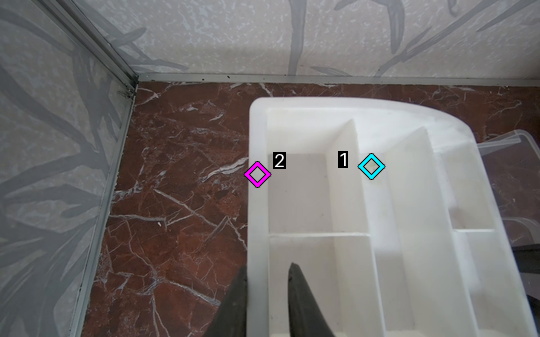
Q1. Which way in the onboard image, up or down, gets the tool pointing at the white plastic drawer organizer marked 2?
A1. Up.

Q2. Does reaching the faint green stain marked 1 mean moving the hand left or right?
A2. Right.

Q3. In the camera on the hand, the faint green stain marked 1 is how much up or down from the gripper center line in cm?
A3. 1.5 centimetres up.

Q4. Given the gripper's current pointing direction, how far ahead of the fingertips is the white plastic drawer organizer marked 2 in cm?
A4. 2.4 centimetres.

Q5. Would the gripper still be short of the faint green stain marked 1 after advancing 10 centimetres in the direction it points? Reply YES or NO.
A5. NO.

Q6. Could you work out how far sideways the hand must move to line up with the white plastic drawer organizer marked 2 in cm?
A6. 0.6 centimetres to the left.

